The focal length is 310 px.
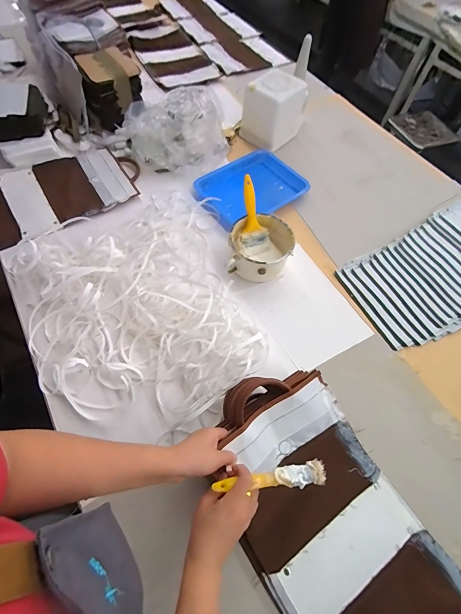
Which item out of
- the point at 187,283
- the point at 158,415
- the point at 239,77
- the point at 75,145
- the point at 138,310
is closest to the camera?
the point at 158,415

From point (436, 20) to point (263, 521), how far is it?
8.358 feet

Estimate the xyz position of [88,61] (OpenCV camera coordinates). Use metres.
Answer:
(-0.420, -0.726, 0.913)

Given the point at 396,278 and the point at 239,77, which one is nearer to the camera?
the point at 396,278

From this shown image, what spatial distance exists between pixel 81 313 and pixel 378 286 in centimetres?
68.8

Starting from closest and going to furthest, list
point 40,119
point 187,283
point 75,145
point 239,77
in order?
1. point 187,283
2. point 40,119
3. point 75,145
4. point 239,77

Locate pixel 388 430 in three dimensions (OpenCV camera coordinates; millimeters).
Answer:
(312, 243, 610)

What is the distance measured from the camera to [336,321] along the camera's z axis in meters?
0.72

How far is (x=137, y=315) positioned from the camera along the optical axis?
651 mm

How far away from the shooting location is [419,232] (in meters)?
0.85

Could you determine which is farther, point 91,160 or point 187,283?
point 91,160

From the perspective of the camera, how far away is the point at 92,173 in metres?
0.91

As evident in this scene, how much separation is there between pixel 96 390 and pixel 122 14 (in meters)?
1.85

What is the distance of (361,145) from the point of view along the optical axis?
3.514 ft

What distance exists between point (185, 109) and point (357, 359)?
2.809 feet

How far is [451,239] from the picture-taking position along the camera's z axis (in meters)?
0.85

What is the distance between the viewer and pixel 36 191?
867 mm

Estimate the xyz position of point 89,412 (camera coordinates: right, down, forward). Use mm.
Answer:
(-258, 194, 567)

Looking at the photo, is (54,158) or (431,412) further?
(54,158)

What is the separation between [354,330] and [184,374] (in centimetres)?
39.7

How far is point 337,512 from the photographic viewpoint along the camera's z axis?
513 millimetres

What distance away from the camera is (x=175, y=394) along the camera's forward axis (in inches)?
24.14

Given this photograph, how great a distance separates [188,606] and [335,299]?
0.62 metres
